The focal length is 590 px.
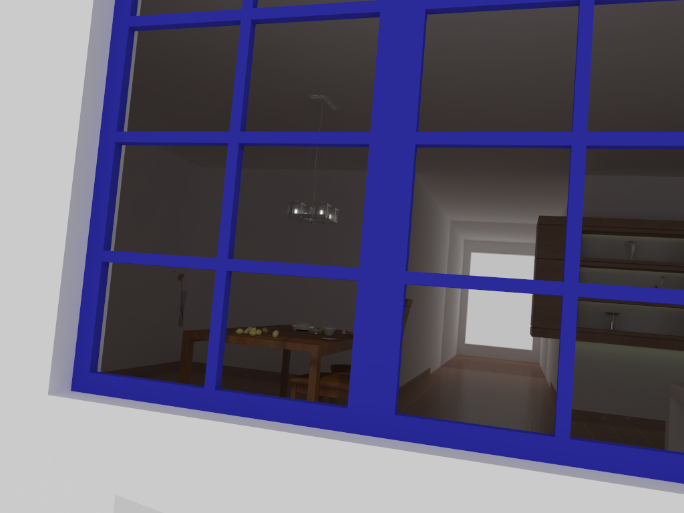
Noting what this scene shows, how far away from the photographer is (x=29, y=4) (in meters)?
1.69

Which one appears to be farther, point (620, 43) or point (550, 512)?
point (620, 43)

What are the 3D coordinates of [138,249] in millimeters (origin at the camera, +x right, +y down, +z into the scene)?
(-2154, -74, 6273)

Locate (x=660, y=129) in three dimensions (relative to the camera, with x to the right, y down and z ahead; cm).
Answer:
(242, -96, 451)

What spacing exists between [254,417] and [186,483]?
219mm

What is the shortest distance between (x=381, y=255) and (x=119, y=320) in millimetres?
5223

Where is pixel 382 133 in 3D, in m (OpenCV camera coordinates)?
(0.10, -0.30, 1.45)

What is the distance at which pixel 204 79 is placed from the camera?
167 inches

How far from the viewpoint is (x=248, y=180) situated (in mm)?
7224

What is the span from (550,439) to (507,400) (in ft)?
19.4

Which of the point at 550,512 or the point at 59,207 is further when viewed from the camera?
the point at 59,207

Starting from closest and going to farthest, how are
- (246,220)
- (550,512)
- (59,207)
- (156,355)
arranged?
(550,512) → (59,207) → (156,355) → (246,220)

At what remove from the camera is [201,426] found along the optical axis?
1424 millimetres

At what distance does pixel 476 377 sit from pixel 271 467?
26.2 feet

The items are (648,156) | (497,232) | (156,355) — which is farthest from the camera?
(497,232)

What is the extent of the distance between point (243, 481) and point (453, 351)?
11.2 m

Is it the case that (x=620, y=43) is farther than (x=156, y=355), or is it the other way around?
(x=156, y=355)

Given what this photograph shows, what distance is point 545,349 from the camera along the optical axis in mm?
10298

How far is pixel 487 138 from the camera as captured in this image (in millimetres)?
1377

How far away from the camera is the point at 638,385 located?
5831 mm

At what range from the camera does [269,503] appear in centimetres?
136

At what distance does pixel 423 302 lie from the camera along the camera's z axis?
7.76 metres

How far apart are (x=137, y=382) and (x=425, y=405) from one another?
15.9ft
